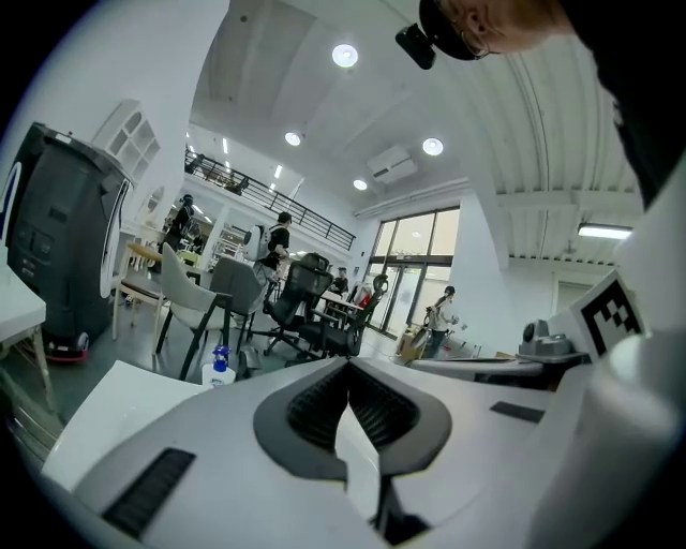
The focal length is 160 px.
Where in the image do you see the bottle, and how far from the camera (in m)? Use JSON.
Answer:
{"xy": [218, 365], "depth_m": 0.272}

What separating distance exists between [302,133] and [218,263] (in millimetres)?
5911

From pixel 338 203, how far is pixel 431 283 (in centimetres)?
498.4

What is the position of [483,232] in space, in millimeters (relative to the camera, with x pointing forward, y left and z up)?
(2939, -3137, 992)

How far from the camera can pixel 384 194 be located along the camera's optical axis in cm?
587.5

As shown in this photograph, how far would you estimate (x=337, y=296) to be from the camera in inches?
88.51

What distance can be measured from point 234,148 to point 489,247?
29.418 feet

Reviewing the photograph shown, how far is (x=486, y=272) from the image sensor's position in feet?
8.886

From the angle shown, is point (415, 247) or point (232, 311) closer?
point (232, 311)

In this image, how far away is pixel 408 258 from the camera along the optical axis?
480.1 cm

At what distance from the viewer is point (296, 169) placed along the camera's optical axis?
5.426 m

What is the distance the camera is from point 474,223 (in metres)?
3.168

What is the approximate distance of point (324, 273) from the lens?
1639mm

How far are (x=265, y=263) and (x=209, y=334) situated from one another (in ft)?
3.334

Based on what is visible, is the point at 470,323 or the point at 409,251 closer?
the point at 470,323

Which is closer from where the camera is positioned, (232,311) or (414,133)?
(232,311)

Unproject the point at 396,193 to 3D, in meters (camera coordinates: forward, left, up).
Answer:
(5.355, -1.841, 2.990)

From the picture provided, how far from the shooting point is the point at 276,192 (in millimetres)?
5338
